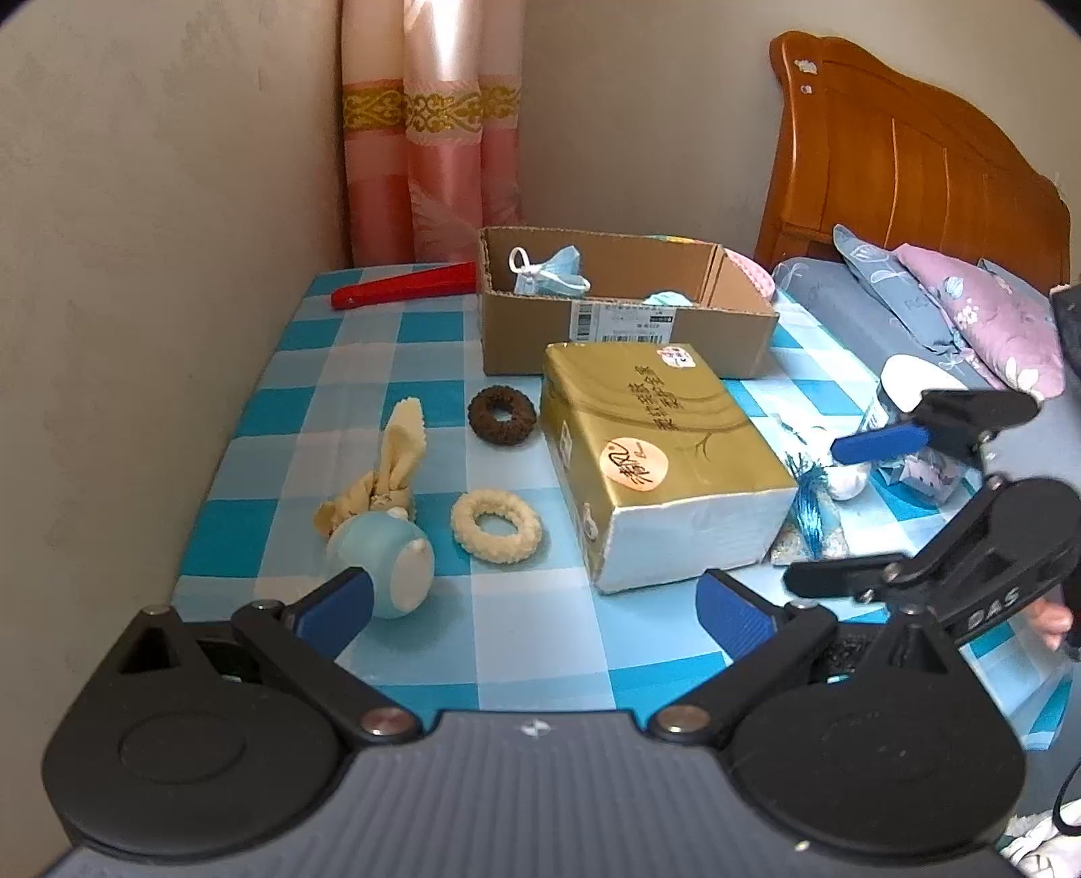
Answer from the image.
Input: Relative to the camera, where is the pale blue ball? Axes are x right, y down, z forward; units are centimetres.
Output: (-6.0, 3.9, 19.2)
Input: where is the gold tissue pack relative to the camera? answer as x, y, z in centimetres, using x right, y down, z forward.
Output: (5.4, 0.3, 21.3)
